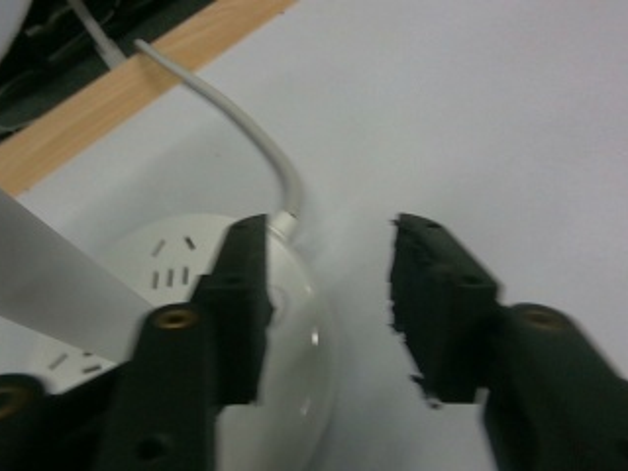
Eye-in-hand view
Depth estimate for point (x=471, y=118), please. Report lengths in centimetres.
~20.9 centimetres
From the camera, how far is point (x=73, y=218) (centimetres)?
~23.5 centimetres
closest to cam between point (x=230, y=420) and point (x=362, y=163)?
Point (x=230, y=420)
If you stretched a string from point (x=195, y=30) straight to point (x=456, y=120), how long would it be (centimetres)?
~22.1 centimetres
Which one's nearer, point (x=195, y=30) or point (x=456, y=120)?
Point (x=456, y=120)
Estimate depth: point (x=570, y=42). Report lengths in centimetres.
~21.9 centimetres
